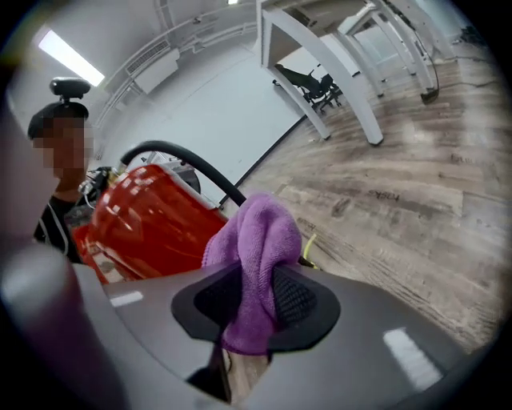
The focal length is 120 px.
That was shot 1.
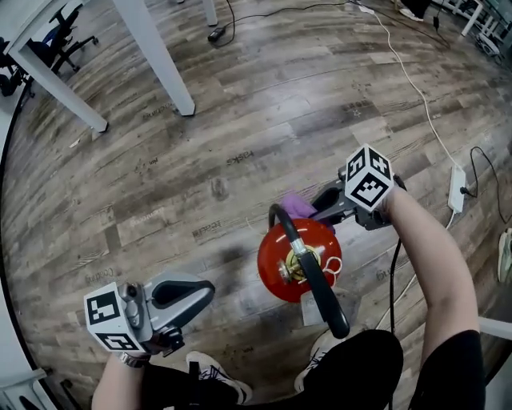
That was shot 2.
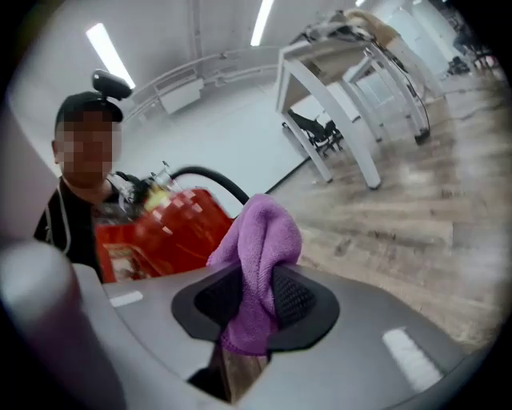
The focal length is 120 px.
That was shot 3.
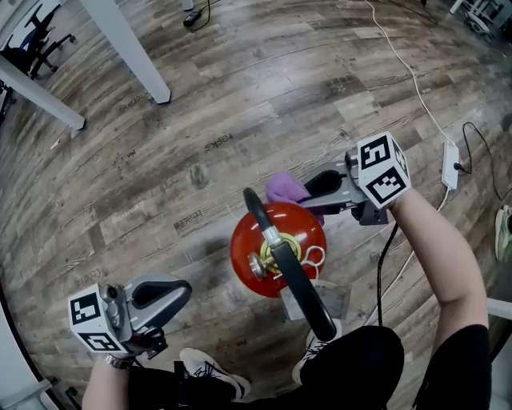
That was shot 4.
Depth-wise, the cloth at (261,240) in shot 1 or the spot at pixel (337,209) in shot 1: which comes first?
the cloth at (261,240) in shot 1
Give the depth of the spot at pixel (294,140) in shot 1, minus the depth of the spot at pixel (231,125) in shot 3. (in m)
-0.95 meters
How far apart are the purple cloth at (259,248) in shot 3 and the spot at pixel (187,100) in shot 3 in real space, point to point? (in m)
about 3.43 meters
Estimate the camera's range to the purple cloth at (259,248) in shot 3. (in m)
about 0.10 meters
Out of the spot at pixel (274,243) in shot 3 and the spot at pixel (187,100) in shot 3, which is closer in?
the spot at pixel (274,243) in shot 3
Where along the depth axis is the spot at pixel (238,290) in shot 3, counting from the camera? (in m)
about 0.09 meters
